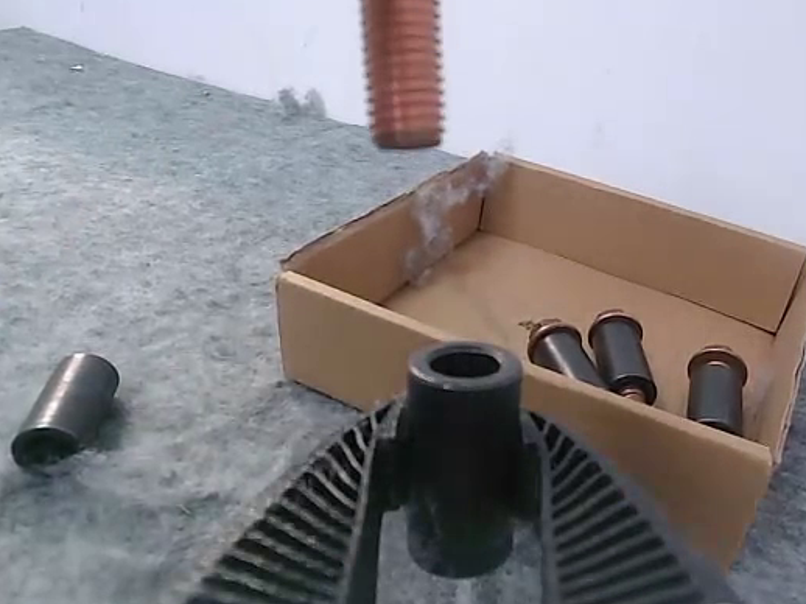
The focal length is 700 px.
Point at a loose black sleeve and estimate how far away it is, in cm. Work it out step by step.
Location: (66, 407)
Opposite edges: (38, 466), (104, 358)
Span in pixels = sqrt((104 - 38)^2 + (466 - 358)^2) = 127 px
Real span: about 3.9 cm
Depth = focal length * real span / span in pixels = 700 * 3.9 / 127 = 21.5 cm
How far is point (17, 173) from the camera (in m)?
0.382
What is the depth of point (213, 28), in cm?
52.4
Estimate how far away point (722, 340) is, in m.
0.317
